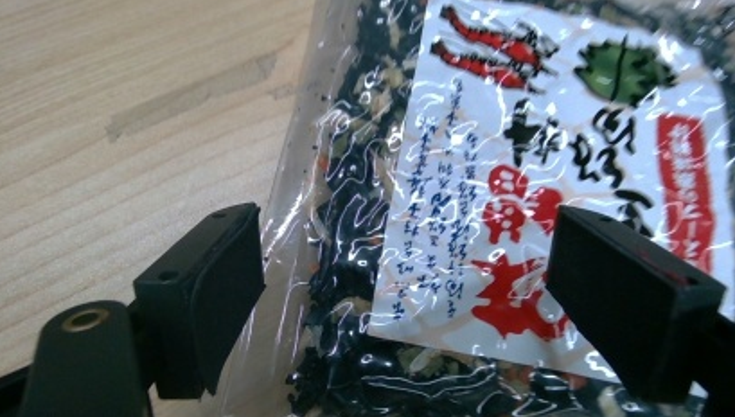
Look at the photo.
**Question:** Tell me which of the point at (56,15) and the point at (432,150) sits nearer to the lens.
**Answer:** The point at (432,150).

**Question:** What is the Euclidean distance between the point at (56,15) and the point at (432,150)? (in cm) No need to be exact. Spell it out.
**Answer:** Fifteen centimetres.

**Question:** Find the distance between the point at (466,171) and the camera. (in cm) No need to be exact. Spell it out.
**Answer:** Twelve centimetres.

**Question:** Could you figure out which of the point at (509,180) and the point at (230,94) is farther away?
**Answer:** The point at (230,94).

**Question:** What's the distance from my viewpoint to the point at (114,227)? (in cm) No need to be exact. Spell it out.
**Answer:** Twelve centimetres.

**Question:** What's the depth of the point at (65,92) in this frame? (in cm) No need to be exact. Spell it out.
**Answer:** Fourteen centimetres.

